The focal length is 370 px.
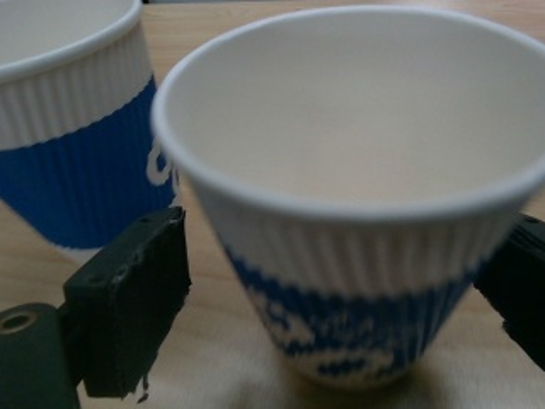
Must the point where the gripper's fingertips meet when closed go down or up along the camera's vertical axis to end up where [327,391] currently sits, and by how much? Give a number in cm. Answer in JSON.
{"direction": "down", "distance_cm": 5.3}

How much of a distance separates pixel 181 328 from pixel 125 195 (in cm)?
5.3

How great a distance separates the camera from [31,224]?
5.60 inches

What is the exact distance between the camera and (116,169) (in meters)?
0.129

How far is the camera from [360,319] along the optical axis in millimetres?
76

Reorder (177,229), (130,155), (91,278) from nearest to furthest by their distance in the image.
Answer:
1. (91,278)
2. (177,229)
3. (130,155)

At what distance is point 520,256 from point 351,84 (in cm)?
7.4

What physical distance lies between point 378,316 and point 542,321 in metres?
0.031

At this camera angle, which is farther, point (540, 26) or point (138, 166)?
point (540, 26)

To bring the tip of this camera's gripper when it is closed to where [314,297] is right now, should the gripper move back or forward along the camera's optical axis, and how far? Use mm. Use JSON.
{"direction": "back", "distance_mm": 38}

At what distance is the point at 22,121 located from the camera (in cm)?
10.6

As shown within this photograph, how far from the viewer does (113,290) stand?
0.066 meters

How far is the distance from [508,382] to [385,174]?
75mm

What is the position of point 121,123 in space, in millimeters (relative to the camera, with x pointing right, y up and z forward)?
(-48, 26, 122)

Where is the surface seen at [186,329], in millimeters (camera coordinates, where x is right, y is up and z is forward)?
(-31, -46, 138)

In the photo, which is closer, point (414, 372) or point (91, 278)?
point (91, 278)

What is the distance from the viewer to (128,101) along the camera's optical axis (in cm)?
12.1

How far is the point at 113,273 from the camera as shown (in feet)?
0.226

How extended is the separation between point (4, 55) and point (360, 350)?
0.165 metres

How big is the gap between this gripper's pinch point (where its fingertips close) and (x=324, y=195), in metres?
0.010

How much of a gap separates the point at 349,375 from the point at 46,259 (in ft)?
0.472

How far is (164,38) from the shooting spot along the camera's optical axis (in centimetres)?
36.7

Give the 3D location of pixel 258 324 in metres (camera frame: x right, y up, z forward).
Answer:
(-0.005, -0.044, 0.136)

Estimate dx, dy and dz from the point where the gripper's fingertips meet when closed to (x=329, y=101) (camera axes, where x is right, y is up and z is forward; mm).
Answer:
(2, 41, 11)

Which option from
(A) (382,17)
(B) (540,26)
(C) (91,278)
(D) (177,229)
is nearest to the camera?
(C) (91,278)

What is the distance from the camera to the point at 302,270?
0.068 meters

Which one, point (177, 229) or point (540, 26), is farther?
point (540, 26)
